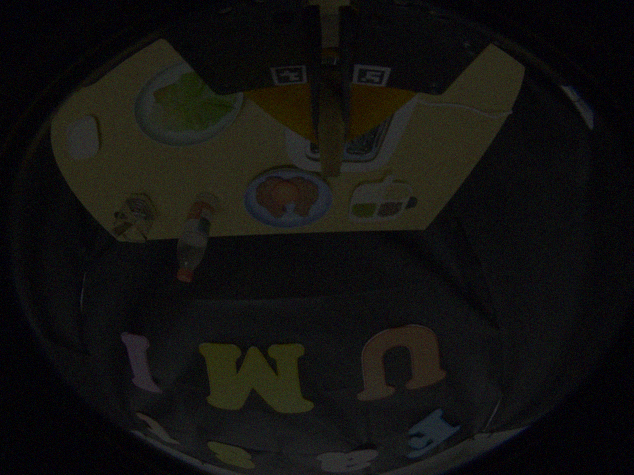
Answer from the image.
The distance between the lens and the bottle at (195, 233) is forty centimetres.
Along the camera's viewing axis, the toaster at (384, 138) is nineteen centimetres out.
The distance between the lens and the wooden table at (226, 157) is thirty-eight centimetres.
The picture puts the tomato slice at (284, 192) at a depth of forty-six centimetres.
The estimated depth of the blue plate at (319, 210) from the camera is fifty-four centimetres.
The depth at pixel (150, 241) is seventy-two centimetres.
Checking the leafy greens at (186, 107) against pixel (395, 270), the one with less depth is the leafy greens at (186, 107).
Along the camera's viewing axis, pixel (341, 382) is fifty-two centimetres out.
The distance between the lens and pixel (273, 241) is seventy-six centimetres.
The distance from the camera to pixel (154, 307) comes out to fifty-eight centimetres.
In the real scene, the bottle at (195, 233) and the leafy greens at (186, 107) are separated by twenty-nine centimetres, point to point.
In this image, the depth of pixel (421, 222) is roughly sixty-six centimetres.
